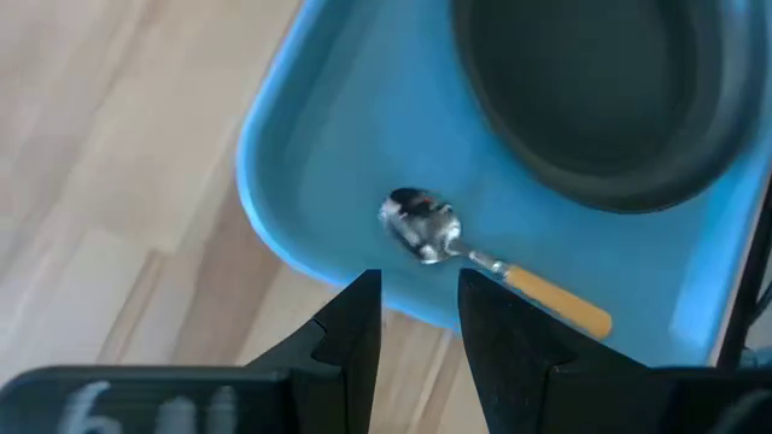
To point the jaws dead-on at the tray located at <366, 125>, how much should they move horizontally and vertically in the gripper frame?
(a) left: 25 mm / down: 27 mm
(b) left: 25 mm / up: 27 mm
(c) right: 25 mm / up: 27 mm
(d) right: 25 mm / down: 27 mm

b

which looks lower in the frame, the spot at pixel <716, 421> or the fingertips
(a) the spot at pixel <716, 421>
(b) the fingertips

a

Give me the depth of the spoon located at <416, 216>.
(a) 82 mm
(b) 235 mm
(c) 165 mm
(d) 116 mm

b

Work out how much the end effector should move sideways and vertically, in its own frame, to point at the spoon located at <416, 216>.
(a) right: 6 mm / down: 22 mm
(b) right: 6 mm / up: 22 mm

a

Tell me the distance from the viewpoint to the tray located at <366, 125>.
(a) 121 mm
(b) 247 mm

b

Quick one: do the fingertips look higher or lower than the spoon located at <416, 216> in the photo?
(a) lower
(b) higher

a

